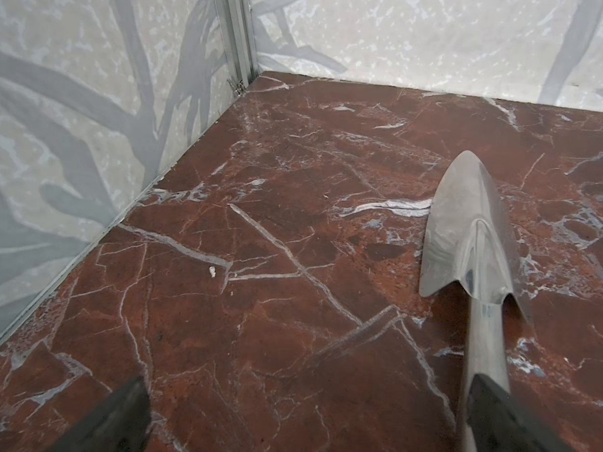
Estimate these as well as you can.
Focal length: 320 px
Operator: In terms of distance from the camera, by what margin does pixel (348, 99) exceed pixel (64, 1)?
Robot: roughly 4.7 inches
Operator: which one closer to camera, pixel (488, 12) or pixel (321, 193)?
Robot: pixel (321, 193)
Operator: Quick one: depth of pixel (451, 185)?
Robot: roughly 10.1 inches
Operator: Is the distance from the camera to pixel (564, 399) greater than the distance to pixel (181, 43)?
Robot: no
